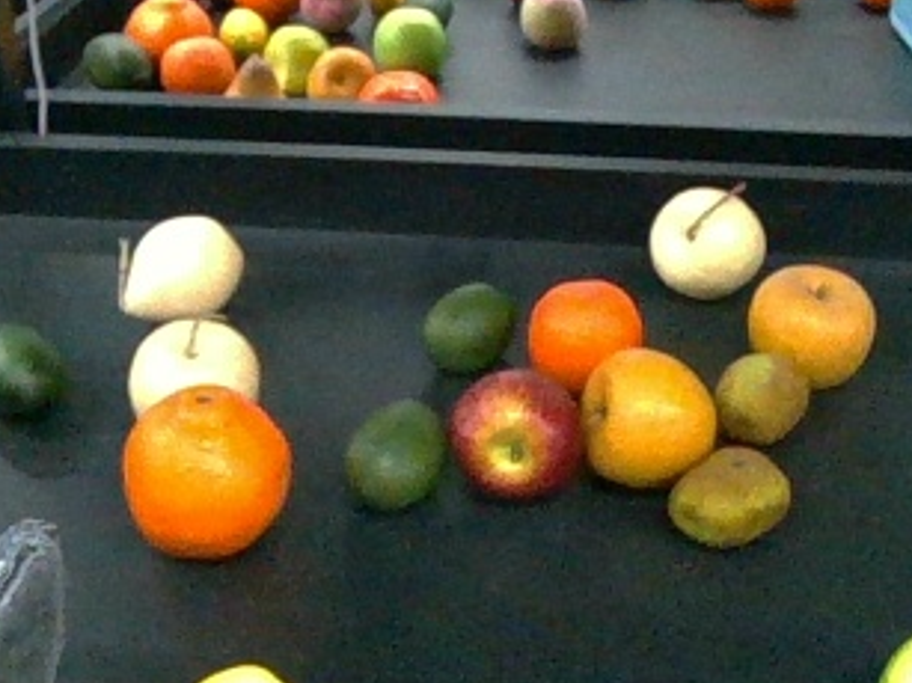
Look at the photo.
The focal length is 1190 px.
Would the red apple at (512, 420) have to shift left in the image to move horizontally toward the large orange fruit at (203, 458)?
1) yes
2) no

1

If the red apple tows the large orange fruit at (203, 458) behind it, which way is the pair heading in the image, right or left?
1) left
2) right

2

